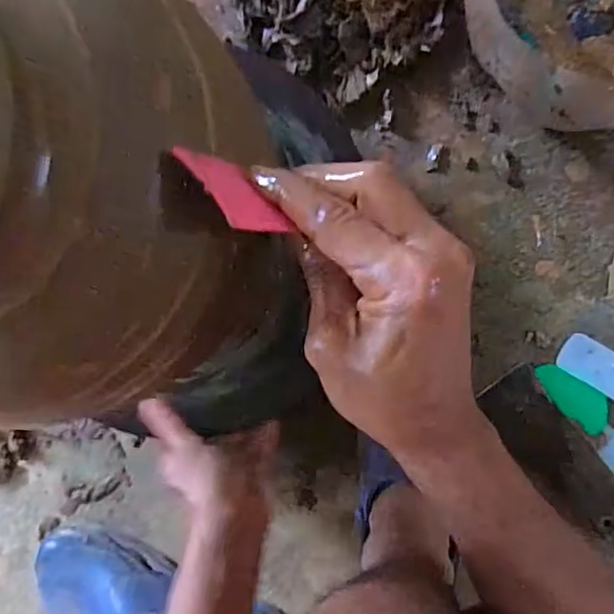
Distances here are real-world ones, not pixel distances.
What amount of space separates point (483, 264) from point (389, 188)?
13.50 inches

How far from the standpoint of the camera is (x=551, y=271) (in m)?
0.547

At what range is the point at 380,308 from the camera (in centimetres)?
23.5

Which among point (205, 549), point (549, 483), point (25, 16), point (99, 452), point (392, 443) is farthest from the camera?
point (99, 452)

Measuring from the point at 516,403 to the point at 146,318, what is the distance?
1.348ft

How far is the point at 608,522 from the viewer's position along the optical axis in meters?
0.520

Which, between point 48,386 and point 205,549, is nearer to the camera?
point 48,386

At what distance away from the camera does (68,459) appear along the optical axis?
62.2cm

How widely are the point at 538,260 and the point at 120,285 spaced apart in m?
0.430

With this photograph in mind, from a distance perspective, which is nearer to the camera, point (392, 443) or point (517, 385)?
point (392, 443)

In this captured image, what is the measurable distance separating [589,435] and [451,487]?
1.135ft

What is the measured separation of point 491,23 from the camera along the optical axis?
1.553ft

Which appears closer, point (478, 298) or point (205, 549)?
point (205, 549)

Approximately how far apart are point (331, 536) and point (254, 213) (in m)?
0.429

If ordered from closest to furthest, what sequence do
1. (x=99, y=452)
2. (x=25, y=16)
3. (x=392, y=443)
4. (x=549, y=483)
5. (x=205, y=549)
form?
(x=25, y=16) < (x=392, y=443) < (x=205, y=549) < (x=549, y=483) < (x=99, y=452)

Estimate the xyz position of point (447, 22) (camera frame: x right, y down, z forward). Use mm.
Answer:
(139, -273, 555)

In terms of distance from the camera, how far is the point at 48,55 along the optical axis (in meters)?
0.223

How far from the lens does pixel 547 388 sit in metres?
0.543

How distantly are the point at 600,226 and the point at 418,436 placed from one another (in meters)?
0.404

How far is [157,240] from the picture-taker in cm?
25.4

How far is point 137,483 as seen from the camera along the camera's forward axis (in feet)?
1.992

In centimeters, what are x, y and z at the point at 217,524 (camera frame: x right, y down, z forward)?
(-6.4, 16.4, 43.3)

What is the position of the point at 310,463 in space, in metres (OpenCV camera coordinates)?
(0.007, 0.161, 0.584)
